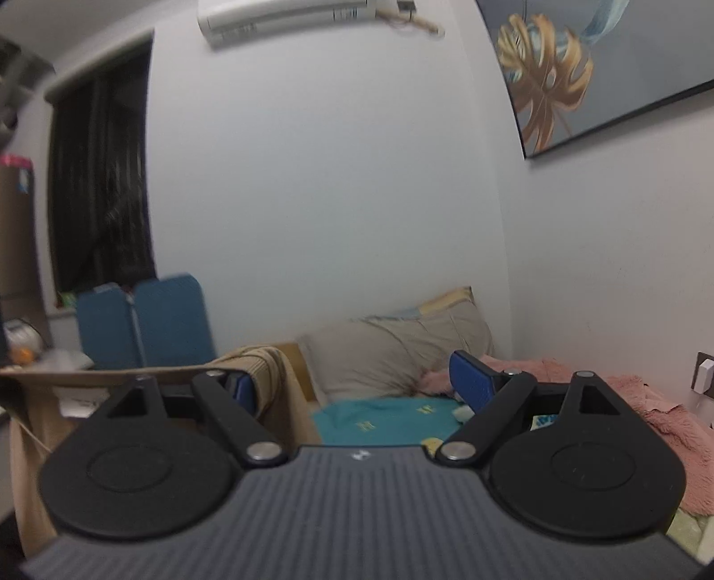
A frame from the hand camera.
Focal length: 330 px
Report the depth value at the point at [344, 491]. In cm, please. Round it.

I'd estimate 5 cm.

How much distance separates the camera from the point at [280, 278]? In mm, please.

Approximately 1277 mm.

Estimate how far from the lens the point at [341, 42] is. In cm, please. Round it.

Close to 119 cm.

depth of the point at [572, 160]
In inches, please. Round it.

The depth is 31 in.

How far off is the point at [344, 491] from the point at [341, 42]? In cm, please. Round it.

Roughly 157 cm in a straight line.

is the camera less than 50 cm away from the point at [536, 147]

Nope.

